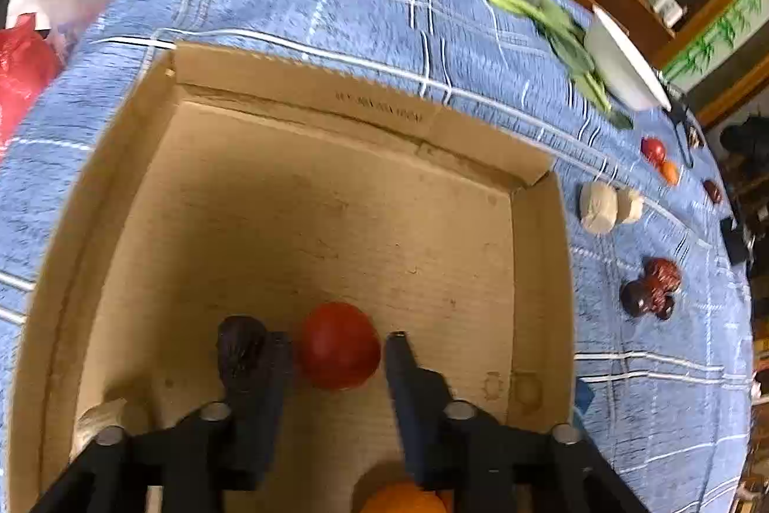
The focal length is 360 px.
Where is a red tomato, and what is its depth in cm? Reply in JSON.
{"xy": [340, 349], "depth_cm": 11.0}
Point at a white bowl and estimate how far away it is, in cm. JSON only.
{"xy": [624, 68], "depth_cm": 25.1}
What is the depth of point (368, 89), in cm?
14.7
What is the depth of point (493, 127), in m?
0.155
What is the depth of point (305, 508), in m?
0.114
